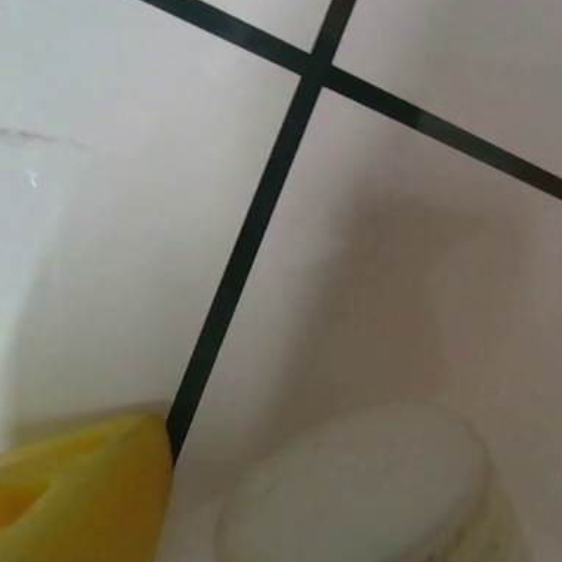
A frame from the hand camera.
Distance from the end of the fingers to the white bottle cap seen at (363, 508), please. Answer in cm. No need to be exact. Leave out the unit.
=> 2
